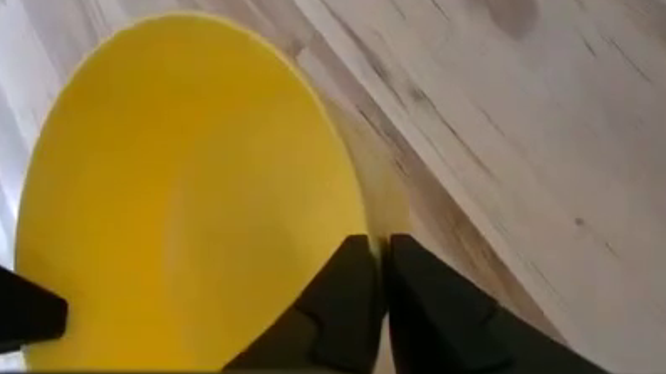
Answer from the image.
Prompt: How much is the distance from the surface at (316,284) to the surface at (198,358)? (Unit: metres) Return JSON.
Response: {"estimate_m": 0.084}

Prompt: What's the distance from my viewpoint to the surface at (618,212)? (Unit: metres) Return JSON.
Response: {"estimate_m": 0.188}

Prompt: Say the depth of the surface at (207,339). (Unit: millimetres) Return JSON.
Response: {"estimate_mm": 151}

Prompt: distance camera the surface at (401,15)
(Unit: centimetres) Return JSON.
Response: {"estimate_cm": 23.6}

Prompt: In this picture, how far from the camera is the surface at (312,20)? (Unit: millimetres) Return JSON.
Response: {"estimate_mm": 263}

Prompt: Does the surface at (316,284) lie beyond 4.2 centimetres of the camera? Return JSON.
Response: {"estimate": true}

